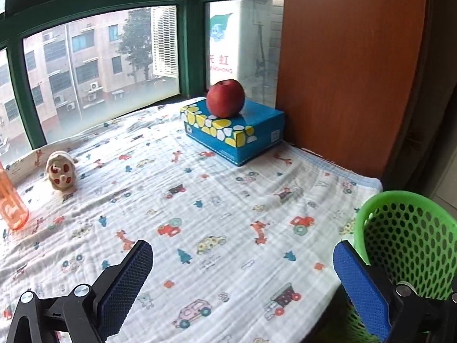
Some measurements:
which way does the green basket located at column 403, row 234 need to move to get to the apple? left or right?
left
The patterned cloth located at column 242, row 278 is fixed in place; which horizontal direction should the green basket located at column 403, row 234 be shifted to reach it?
left
Relative to where the apple is, is the patterned cloth located at column 242, row 278 closer to the lens or farther from it?
closer
Where the blue tissue box located at column 240, row 137 is the reference, is the green basket located at column 403, row 234 right or left of it in the photo?
right
Quick one: the apple wider than 40 mm? Return a boolean.
true
If someone dragged the patterned cloth located at column 242, row 278 to the blue tissue box located at column 240, row 137, would that drag bring the object closer to the camera or farther from it?
farther
Tell me if the blue tissue box located at column 240, row 137 is up or down from the green basket located at column 403, row 234 in this photo.
up
